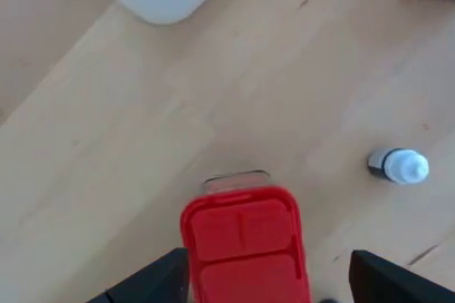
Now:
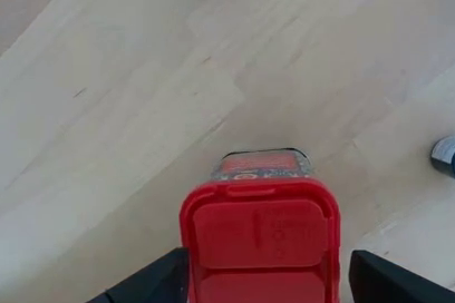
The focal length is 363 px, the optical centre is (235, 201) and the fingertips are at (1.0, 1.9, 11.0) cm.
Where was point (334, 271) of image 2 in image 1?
[300, 251]
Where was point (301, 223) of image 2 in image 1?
[272, 217]
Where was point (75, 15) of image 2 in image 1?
[72, 79]
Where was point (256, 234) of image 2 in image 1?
[240, 229]
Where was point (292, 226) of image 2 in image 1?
[266, 221]
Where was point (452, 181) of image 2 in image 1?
[385, 182]
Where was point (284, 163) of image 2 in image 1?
[255, 179]
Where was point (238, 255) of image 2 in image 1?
[226, 248]
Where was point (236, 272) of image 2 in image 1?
[227, 261]
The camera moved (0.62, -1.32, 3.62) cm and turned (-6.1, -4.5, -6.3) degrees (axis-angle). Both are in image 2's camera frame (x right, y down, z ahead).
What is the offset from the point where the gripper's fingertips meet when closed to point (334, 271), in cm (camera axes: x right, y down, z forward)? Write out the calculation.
Match in image 1: (300, 251)
Lens distortion: small
Without the rotation = (300, 251) rotated by (6.1, 4.5, 6.3) degrees = (325, 221)
Parallax in y = 221 - 271 = -50 px
Pixels from centre = 221 - 201 = 20 px
Depth = (focal length · move down - pixels from centre · move ahead) / parallax = (363 · (-1.32) - 20 · 3.62) / (-50) = (-479.16 - 72.4) / (-50) = -551.56 / (-50) = 11.0 cm
Right of the camera = (x - centre x) · depth / focal length = (334 - 235) · 11.0 / 363 = 3.0 cm
Down from the camera = (y - centre y) · depth / focal length = (271 - 201) · 11.0 / 363 = 2.1 cm
From the fingertips = (right, down, depth) - fingertips = (3.0, 2.1, 11.0) - (1.0, 1.9, 11.0) = (2.0, 0.2, 0.0) cm
Would closing now pinch that exact spot? yes
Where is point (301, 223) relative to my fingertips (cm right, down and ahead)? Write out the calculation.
Match in image 1: (272, 217)
Lens distortion: small
Without the rotation = (272, 217) rotated by (6.1, 4.5, 6.3) degrees = (301, 184)
Parallax in y = 184 - 223 = -39 px
Pixels from centre = 184 - 201 = -17 px
Depth = (focal length · move down - pixels from centre · move ahead) / parallax = (363 · (-1.32) - (-17) · 3.62) / (-39) = (-479.16 - (-61.54)) / (-39) = -417.62 / (-39) = 10.7 cm
Right of the camera = (x - centre x) · depth / focal length = (301 - 235) · 10.7 / 363 = 1.9 cm
Down from the camera = (y - centre y) · depth / focal length = (223 - 201) · 10.7 / 363 = 0.6 cm
From the fingertips = (right, down, depth) - fingertips = (1.9, 0.6, 10.7) - (1.0, 1.9, 11.0) = (0.9, -1.3, -0.3) cm
Would closing now pinch that exact spot? maybe
